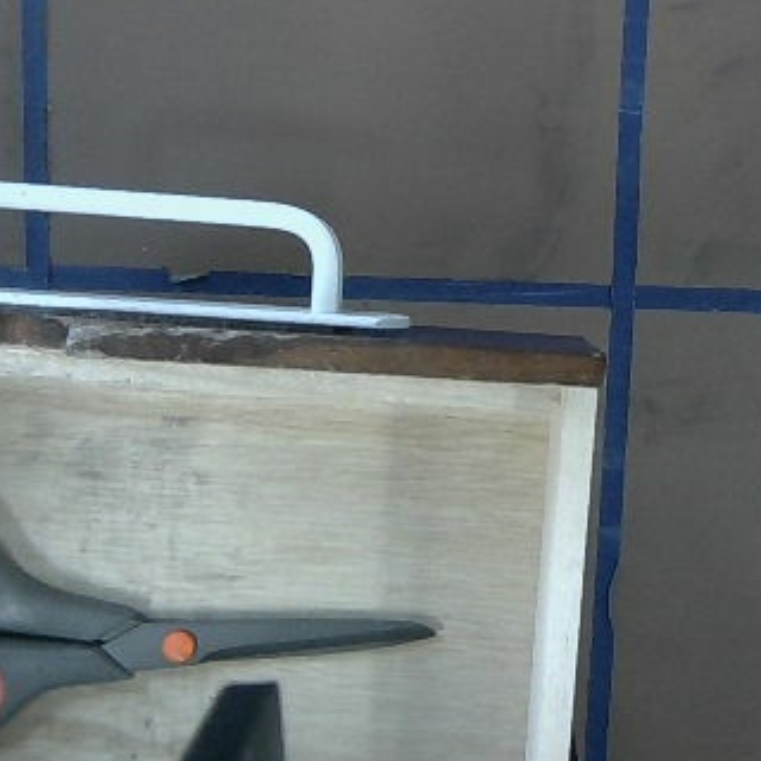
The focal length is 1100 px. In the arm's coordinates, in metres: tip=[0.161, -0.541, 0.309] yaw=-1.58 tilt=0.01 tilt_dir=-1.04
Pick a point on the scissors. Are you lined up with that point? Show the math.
Scissors: at (27, 617)
Going straight down, the gripper lands at: (565, 457)
Error right in the image ≈ -0.169 m
Error up in the image ≈ -0.055 m
Image right, in the arm's axes = (cos(yaw), sin(yaw)) = (cos(-1.58), sin(-1.58)) = (-0.009, -1.000)
Image up, in the arm's axes = (-sin(yaw), cos(yaw)) = (1.000, -0.009)
Move = error right × image right + error up × image up = -0.169 × (-0.009, -1.000) + (-0.055) × (1.000, -0.009) = (-0.053, 0.169) m
New position = tip + move = (0.161, -0.541) + (-0.053, 0.169) = (0.108, -0.372) m
Distance to move = √((-0.053)² + 0.169²) = 0.177 m
Lined up (within 0.02 m)? 0.177 ≥ 0.02, so no
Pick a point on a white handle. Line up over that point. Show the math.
White handle: at (77, 200)
Going straight down, the gripper lands at: (565, 457)
Error right in the image ≈ -0.137 m
Error up in the image ≈ 0.075 m
Image right, in the arm's axes = (cos(yaw), sin(yaw)) = (cos(-1.58), sin(-1.58)) = (-0.009, -1.000)
Image up, in the arm's axes = (-sin(yaw), cos(yaw)) = (1.000, -0.009)
Move = error right × image right + error up × image up = -0.137 × (-0.009, -1.000) + 0.075 × (1.000, -0.009) = (0.076, 0.136) m
New position = tip + move = (0.161, -0.541) + (0.076, 0.136) = (0.237, -0.405) m
Distance to move = √(0.076² + 0.136²) = 0.156 m
Lined up already (within 0.02 m)? 0.156 ≥ 0.02, so no
